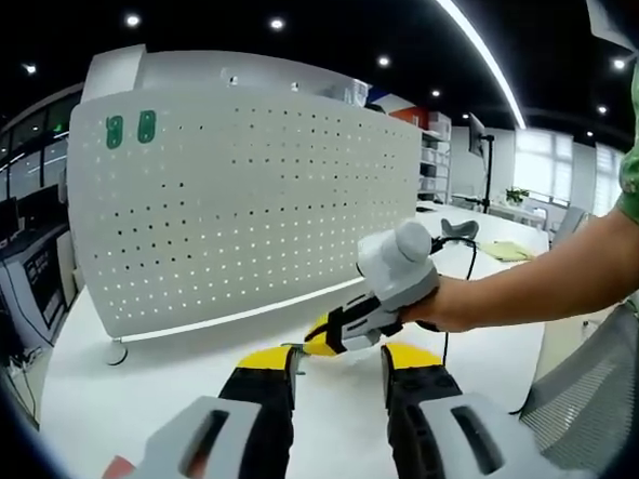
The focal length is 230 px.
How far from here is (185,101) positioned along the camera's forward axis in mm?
227

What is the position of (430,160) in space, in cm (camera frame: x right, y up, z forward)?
(209.0, 150.6, 378.1)

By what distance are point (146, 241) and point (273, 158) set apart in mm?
224

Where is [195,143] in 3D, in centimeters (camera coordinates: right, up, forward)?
(-17.0, 12.9, 25.7)

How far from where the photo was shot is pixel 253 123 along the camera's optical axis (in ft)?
0.960

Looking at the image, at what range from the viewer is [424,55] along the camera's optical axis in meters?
2.354

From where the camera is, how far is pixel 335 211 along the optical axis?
0.417 metres

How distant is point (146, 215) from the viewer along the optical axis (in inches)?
9.64

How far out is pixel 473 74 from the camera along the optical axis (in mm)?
2411

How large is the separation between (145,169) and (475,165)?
5.721 m

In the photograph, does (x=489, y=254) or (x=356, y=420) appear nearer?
(x=356, y=420)

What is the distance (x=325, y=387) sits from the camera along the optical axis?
0.781 ft

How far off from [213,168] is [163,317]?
24.4 cm

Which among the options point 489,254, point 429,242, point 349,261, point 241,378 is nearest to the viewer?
point 241,378

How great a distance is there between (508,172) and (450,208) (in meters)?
4.422

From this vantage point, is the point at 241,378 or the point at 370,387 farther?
the point at 370,387

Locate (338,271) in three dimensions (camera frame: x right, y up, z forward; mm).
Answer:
(40, -67, 466)

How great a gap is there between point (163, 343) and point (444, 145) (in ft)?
17.522

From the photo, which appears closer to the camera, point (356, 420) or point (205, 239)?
point (356, 420)

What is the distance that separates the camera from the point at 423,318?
20.6 centimetres

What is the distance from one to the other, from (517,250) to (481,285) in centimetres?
79.7

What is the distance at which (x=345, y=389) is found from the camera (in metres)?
0.234

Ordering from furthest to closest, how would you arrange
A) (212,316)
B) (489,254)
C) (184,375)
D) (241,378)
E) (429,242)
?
(489,254) → (212,316) → (184,375) → (429,242) → (241,378)
